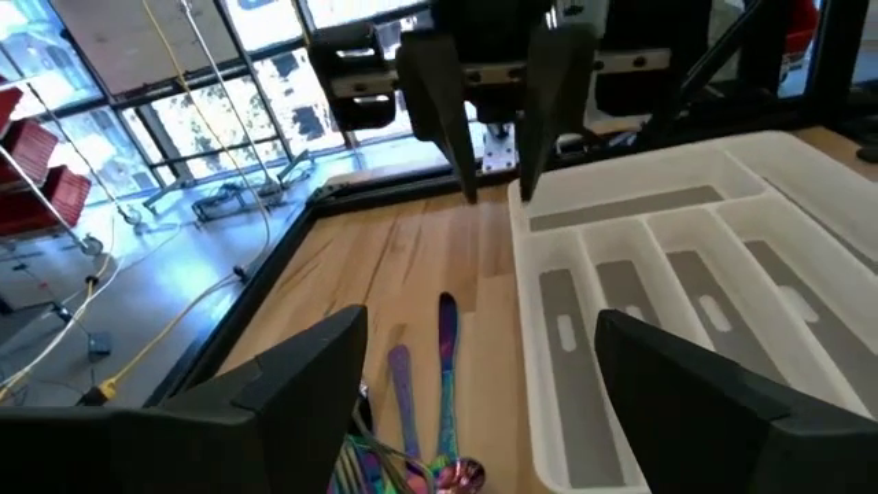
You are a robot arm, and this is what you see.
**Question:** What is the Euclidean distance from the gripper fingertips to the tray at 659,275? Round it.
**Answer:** 34 centimeters

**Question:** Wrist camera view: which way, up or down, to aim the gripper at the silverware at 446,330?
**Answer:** down

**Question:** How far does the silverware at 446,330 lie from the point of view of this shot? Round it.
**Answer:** 43 centimeters

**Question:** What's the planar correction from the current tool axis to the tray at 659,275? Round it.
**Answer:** right by 18 centimeters / down by 10 centimeters

